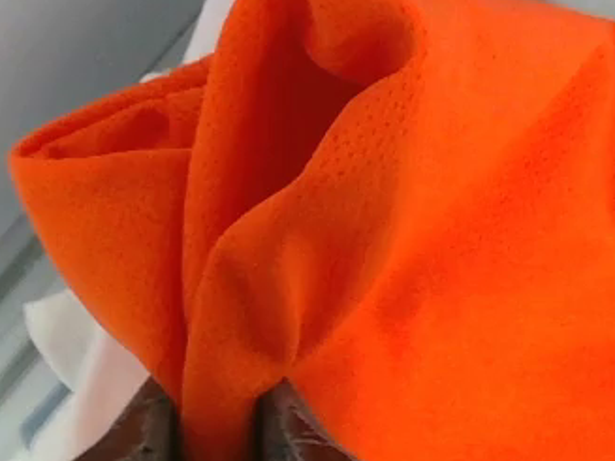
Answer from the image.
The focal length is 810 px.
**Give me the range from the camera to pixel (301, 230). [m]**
I'd estimate 0.134 metres.

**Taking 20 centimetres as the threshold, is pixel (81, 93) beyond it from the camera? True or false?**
true

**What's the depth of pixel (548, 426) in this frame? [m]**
0.208 metres.

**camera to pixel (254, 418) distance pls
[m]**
Its depth is about 0.127 metres.

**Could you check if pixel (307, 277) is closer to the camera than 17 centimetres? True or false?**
true

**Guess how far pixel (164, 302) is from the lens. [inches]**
Pixel (164, 302) sits about 5.3 inches away.

